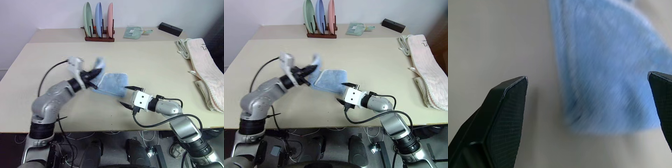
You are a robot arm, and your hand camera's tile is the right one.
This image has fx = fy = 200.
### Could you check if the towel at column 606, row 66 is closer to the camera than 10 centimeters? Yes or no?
no

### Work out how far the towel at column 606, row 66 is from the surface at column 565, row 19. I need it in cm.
5.6 centimeters

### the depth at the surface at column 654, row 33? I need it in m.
0.216 meters

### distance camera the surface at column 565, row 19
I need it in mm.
170 millimeters

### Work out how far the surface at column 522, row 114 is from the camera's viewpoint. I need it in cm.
9.6 centimeters

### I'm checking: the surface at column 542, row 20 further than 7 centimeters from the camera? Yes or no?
yes

